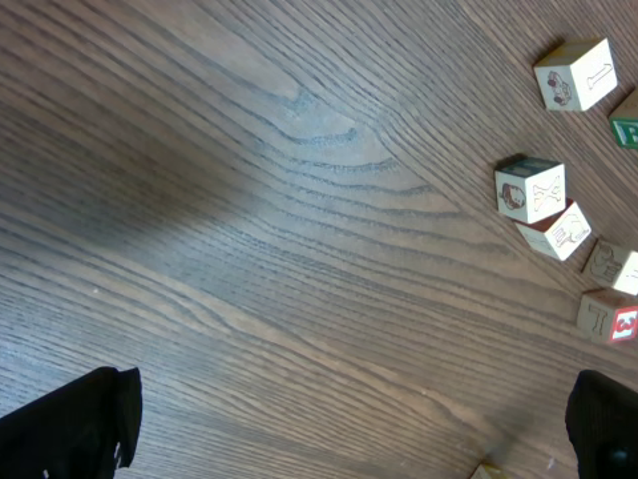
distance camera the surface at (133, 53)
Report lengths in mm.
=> Somewhere near 197 millimeters.
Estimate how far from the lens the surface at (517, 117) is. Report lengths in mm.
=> It's about 269 millimeters away.
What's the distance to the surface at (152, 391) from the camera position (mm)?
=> 251 millimeters or so.
